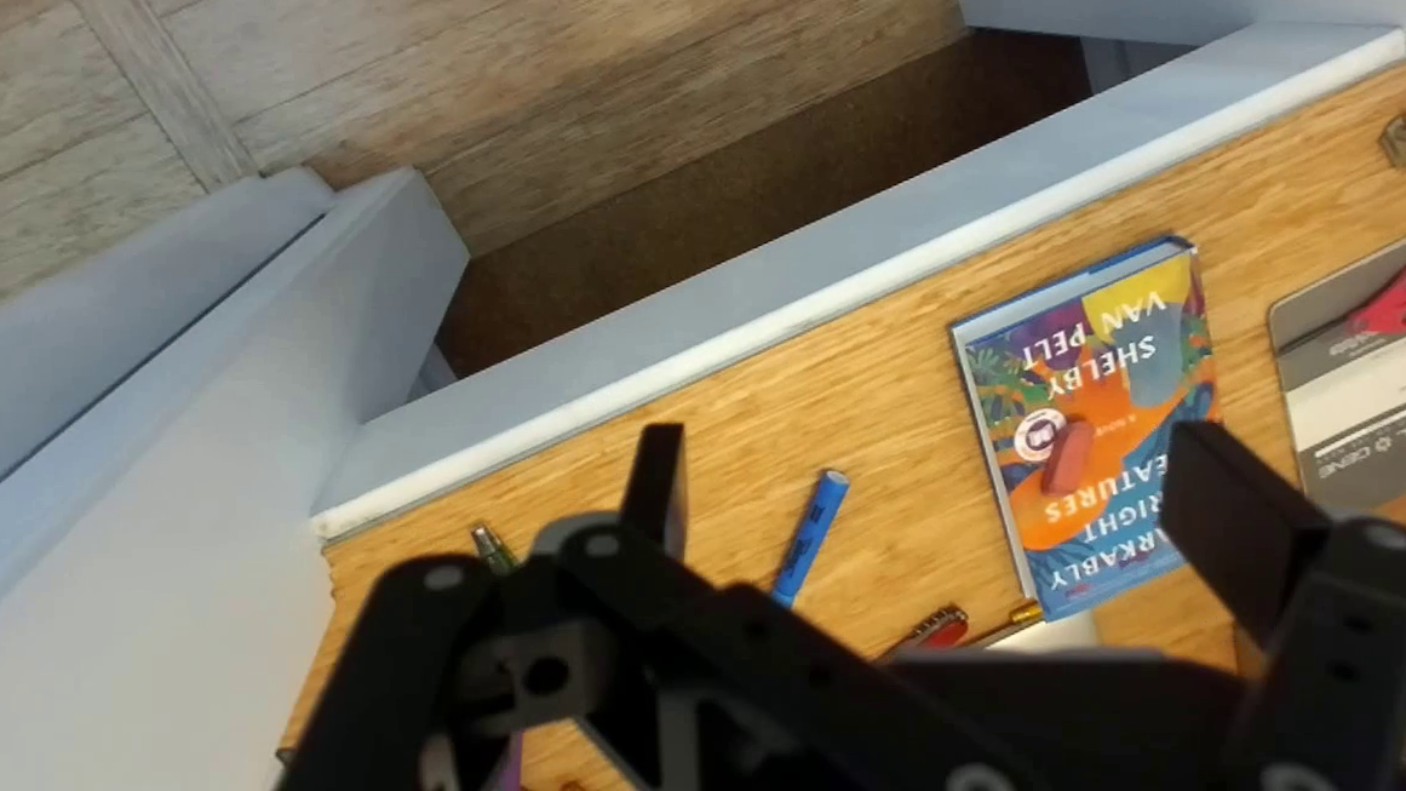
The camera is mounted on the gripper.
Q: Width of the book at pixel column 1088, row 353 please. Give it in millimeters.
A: 162 millimeters
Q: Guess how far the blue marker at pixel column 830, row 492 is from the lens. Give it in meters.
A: 0.589 meters
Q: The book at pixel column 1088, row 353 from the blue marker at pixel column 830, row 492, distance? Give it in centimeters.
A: 18.7 centimeters
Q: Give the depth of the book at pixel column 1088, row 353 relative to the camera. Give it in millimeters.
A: 561 millimeters
